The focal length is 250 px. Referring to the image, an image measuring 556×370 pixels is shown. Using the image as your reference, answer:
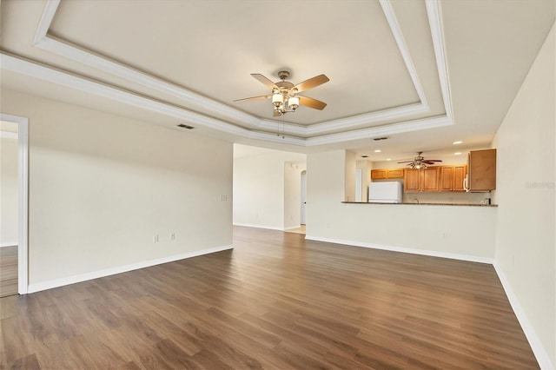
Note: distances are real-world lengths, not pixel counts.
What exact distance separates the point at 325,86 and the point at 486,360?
319 centimetres

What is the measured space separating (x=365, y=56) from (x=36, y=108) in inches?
158

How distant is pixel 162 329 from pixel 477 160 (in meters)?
5.35

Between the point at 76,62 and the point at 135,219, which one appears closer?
the point at 76,62

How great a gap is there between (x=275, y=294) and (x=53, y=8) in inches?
132

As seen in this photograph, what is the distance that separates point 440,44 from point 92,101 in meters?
3.94

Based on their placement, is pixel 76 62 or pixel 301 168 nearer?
pixel 76 62

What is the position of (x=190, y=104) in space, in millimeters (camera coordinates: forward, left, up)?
(3684, 1305, 1201)

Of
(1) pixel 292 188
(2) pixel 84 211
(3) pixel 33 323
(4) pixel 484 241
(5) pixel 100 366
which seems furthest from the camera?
(1) pixel 292 188

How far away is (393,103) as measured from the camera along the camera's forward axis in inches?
154

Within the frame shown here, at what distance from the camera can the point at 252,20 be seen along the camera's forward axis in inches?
81.8

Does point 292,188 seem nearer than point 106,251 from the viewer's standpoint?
No

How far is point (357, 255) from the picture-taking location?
16.4ft

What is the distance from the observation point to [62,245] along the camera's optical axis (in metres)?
3.30

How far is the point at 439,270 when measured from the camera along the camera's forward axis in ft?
13.2

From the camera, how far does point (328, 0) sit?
1855mm

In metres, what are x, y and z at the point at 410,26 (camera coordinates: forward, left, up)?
(1.86, -1.00, 1.20)

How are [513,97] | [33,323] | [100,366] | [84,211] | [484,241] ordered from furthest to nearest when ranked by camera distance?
[484,241]
[84,211]
[513,97]
[33,323]
[100,366]

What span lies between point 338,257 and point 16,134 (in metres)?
7.54

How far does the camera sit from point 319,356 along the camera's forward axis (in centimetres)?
189

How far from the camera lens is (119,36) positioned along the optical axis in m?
2.28

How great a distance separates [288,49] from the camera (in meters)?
2.51

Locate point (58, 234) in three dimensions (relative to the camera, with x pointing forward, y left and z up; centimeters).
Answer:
(327, 291, -66)
